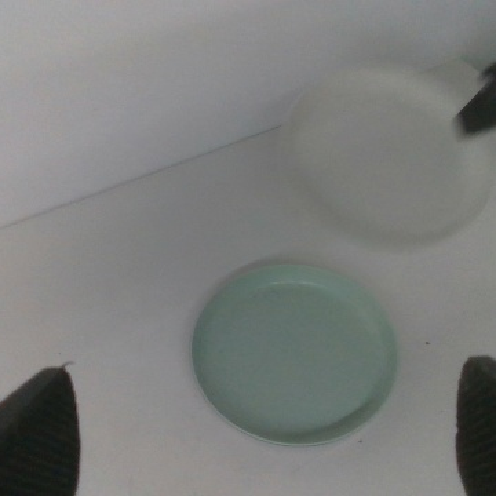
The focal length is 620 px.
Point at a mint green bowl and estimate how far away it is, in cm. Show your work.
Pixel: (292, 336)
Edges: (192, 354), (394, 354)
Apparent size = 394 - 192 = 202 px
True size ~ 18.6 cm
Distance from the camera = focal length * true size / apparent size = 620 * 18.6 / 202 = 57.1 cm
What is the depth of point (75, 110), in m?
0.630
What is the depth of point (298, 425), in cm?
53.6
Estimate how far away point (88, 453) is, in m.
0.521
